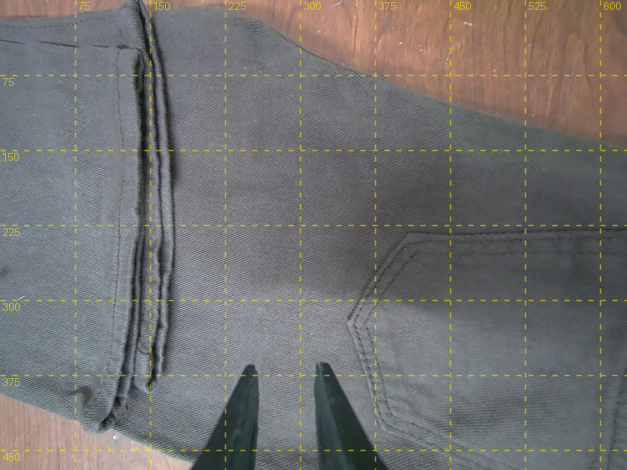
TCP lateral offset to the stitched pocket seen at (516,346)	Right: 126 mm.
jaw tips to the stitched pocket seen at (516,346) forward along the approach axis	39 mm.
